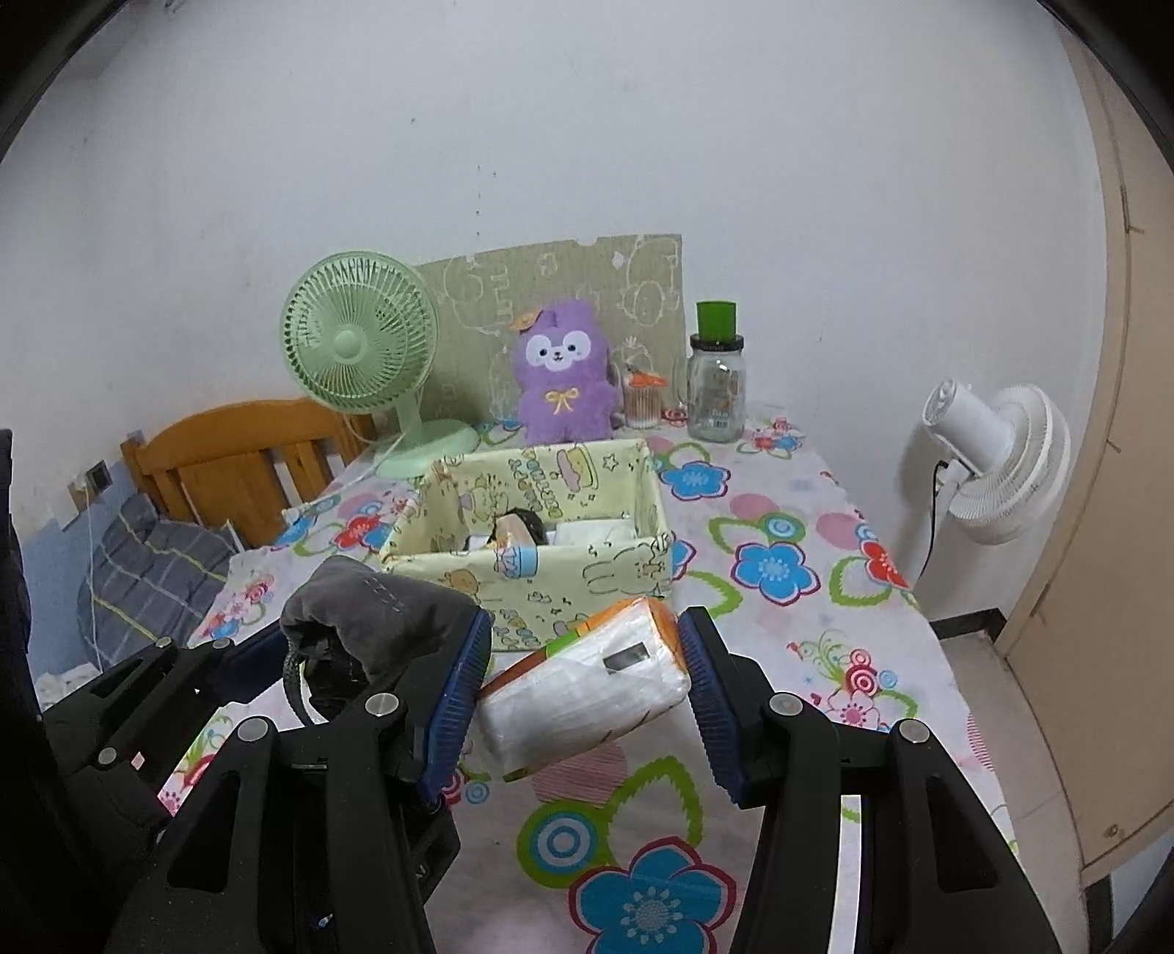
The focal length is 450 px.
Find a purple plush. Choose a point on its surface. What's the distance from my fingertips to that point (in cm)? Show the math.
Where the fingertips would meet: pixel (587, 627), depth ≈ 12.9 cm
Purple plush: pixel (569, 398), depth ≈ 58.9 cm
Ahead = object depth - fingertip depth = 58.9 - 12.9 = 46.0 cm
Right of the fingertips ≈ -2.1 cm
Down from the fingertips ≈ -17.4 cm
Straight-line distance = √(ahead² + right² + down²) = √(46.0² + (-2.1)² + (-17.4)²) = 49.2 cm
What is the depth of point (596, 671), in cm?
9.8
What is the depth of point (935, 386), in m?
0.63
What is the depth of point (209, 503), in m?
0.87
